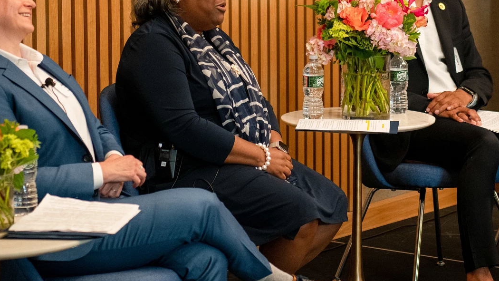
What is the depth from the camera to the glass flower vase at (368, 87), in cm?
378.5
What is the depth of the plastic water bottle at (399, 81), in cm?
389.8
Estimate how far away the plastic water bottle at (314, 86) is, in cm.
382.0
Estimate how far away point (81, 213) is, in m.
2.45
